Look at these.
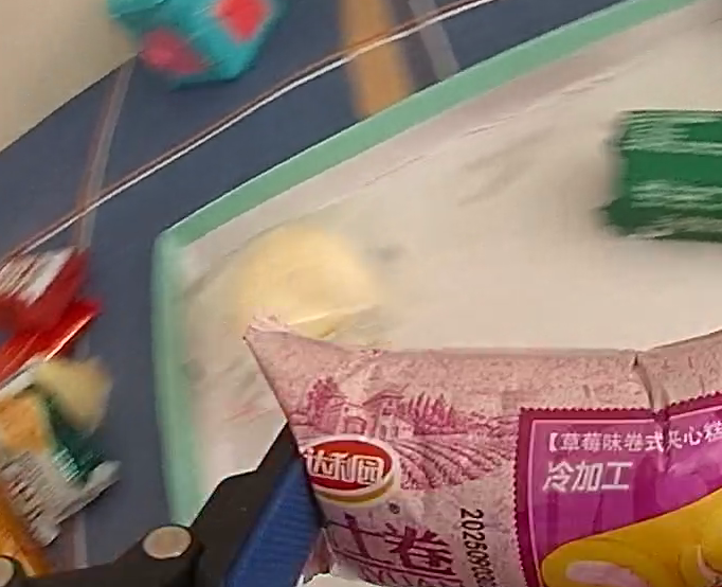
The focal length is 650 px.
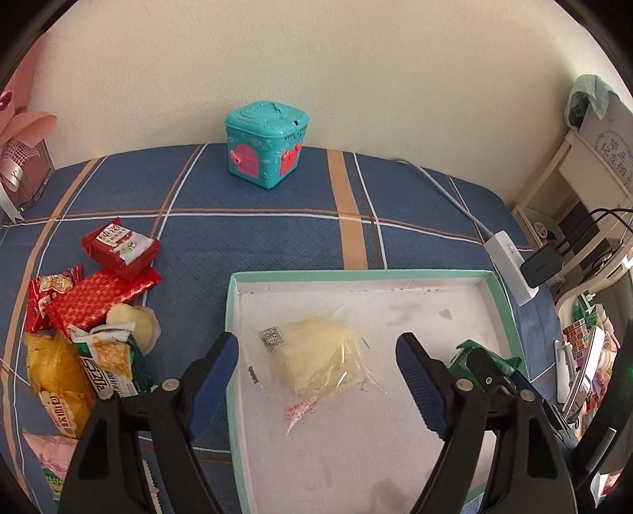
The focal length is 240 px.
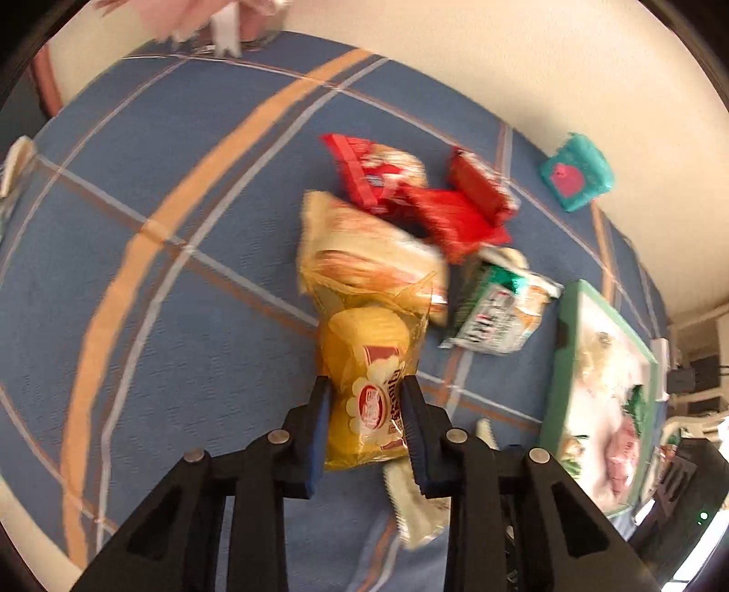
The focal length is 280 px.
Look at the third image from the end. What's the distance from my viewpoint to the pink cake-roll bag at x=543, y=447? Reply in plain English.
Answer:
The depth of the pink cake-roll bag at x=543, y=447 is 8.6 centimeters.
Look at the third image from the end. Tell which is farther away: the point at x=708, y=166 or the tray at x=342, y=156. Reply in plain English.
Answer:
Of the point at x=708, y=166 and the tray at x=342, y=156, the more distant from the viewpoint is the tray at x=342, y=156.
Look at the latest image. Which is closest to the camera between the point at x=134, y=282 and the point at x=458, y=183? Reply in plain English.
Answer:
In the comparison between the point at x=134, y=282 and the point at x=458, y=183, the closer to the camera is the point at x=134, y=282.
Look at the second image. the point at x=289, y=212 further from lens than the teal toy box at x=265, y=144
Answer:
Yes
